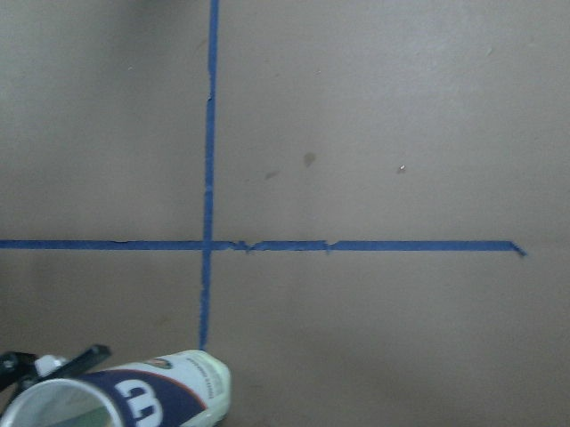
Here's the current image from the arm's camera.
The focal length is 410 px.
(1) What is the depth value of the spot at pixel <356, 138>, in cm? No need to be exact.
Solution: 43 centimetres.
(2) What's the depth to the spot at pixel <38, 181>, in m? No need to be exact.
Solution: 0.47 metres.
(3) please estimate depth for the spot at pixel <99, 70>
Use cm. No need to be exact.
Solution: 48 centimetres.
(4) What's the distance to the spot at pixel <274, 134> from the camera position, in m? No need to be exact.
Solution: 0.45 metres.
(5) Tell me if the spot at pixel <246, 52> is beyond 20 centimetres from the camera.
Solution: Yes.
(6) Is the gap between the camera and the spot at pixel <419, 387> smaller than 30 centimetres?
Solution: No.
